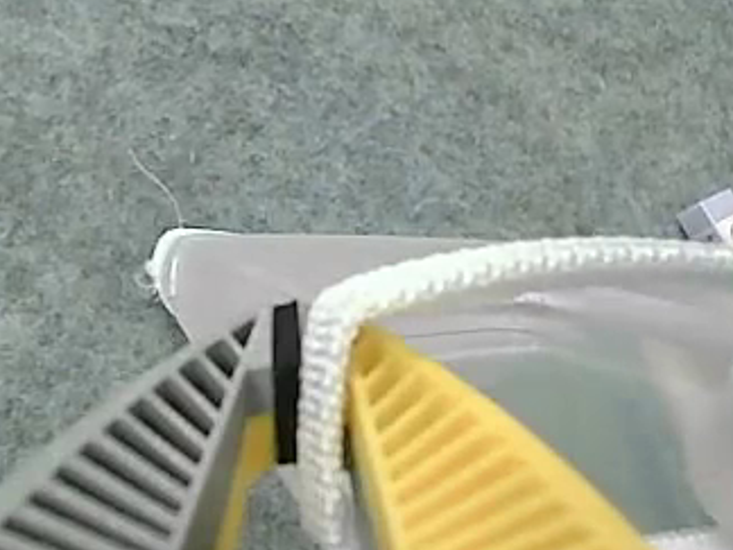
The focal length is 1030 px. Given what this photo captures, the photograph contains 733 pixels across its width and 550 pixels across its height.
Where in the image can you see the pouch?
(483, 272)

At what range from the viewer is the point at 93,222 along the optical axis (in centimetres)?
30.3

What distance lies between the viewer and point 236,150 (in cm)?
31.9

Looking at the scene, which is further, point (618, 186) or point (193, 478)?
point (618, 186)

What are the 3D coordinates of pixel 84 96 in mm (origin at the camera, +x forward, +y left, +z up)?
(309, 86, 54)

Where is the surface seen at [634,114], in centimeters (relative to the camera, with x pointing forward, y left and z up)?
(36.0, -9.4, 5.6)

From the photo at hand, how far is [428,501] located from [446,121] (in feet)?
0.810

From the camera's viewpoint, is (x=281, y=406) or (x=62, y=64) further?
(x=62, y=64)

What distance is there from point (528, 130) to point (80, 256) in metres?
0.153

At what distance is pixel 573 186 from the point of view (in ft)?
1.141

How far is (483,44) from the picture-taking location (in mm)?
349

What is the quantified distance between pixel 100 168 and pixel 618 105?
0.179 m

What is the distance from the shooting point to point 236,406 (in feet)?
0.382

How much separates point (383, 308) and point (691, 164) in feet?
0.839

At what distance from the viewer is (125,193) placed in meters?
0.307

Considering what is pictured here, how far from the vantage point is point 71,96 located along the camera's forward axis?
0.308m

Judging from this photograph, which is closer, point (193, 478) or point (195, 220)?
point (193, 478)

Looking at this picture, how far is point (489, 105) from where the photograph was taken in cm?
34.5
